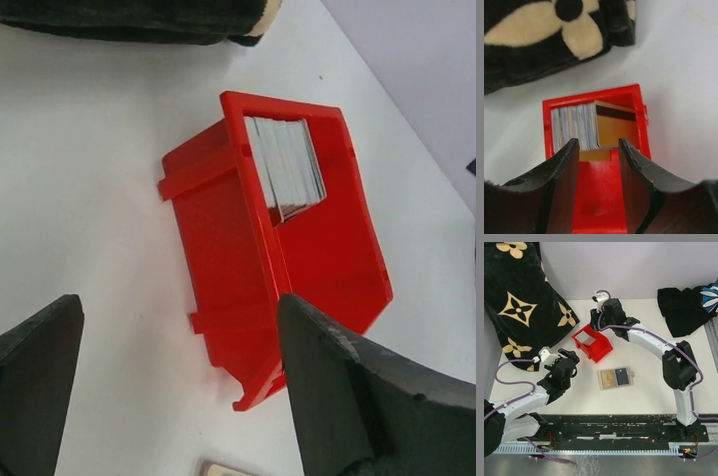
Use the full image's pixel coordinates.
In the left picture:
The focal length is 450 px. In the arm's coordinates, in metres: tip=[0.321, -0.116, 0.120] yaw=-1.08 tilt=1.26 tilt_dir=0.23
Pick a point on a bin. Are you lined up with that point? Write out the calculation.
Bin: pixel (278, 259)
Spot straight below the gripper: (47, 332)
Error right in the image ≈ 0.090 m
Error up in the image ≈ 0.036 m
Image right, in the arm's axes = (cos(yaw), sin(yaw)) = (cos(-1.08), sin(-1.08)) = (0.471, -0.882)
Image up, in the arm's axes = (-sin(yaw), cos(yaw)) = (0.882, 0.471)
Move = error right · image right + error up · image up = 0.090 · (0.471, -0.882) + 0.036 · (0.882, 0.471) = (0.074, -0.062) m
Target = tip + move = (0.321, -0.116) + (0.074, -0.062) = (0.395, -0.178) m
Length of the move = √(0.074² + (-0.062)²) = 0.097 m
Lined up (within 0.02 m)? 0.097 ≥ 0.02, so no
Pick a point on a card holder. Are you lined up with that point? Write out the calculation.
Card holder: pixel (218, 238)
Spot straight below the gripper: (47, 332)
Error right in the image ≈ 0.083 m
Error up in the image ≈ 0.057 m
Image right, in the arm's axes = (cos(yaw), sin(yaw)) = (cos(-1.08), sin(-1.08)) = (0.471, -0.882)
Image up, in the arm's axes = (-sin(yaw), cos(yaw)) = (0.882, 0.471)
Move = error right · image right + error up · image up = 0.083 · (0.471, -0.882) + 0.057 · (0.882, 0.471) = (0.089, -0.046) m
Target = tip + move = (0.321, -0.116) + (0.089, -0.046) = (0.410, -0.162) m
Length of the move = √(0.089² + (-0.046)²) = 0.100 m
Lined up (within 0.02 m)? 0.100 ≥ 0.02, so no
